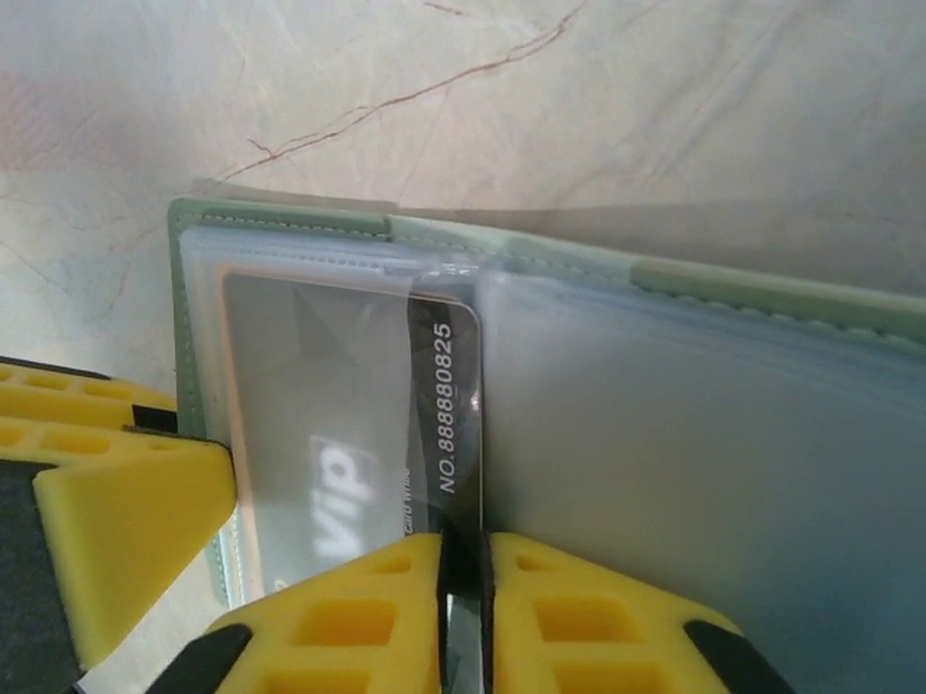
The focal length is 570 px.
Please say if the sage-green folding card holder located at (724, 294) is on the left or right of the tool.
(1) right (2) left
1
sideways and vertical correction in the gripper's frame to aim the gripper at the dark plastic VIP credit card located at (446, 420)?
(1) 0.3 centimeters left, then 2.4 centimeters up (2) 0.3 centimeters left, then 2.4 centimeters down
1
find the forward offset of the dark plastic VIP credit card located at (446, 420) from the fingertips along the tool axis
0.6 centimeters
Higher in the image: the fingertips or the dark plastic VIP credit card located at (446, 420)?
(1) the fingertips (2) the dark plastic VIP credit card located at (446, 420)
2
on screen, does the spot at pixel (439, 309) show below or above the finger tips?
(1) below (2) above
2
